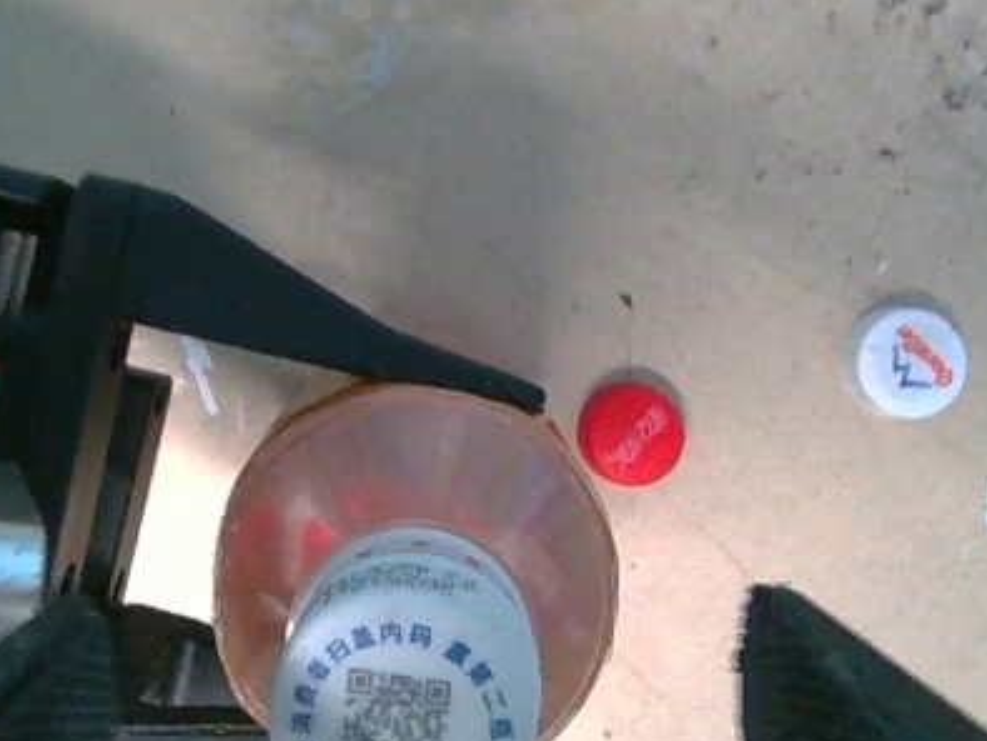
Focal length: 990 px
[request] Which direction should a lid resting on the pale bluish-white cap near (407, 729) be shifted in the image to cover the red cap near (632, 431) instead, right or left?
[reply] right
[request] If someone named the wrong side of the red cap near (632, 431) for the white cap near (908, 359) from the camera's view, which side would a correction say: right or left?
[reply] right
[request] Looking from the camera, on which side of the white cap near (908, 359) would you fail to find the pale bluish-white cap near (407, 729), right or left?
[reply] right
